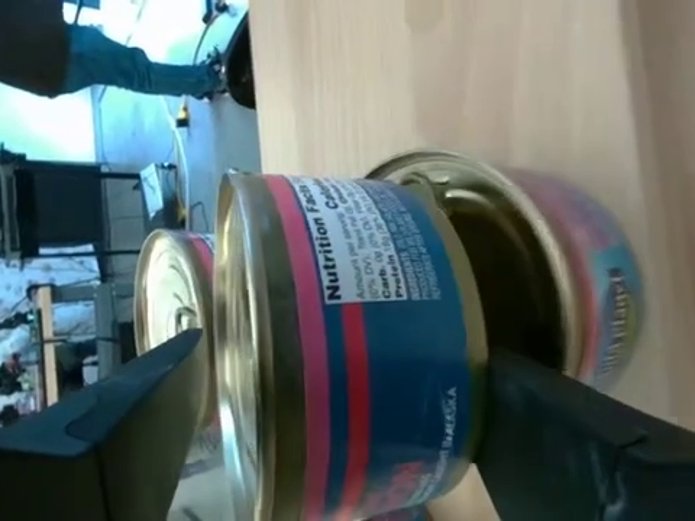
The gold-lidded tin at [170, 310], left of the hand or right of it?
Left.
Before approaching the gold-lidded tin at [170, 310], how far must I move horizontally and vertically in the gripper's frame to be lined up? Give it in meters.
Left by 0.055 meters, down by 0.022 meters.
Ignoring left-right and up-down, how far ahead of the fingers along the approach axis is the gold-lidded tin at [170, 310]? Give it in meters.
~0.066 meters.
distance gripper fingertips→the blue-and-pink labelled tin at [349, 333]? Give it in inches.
~1.1 inches.
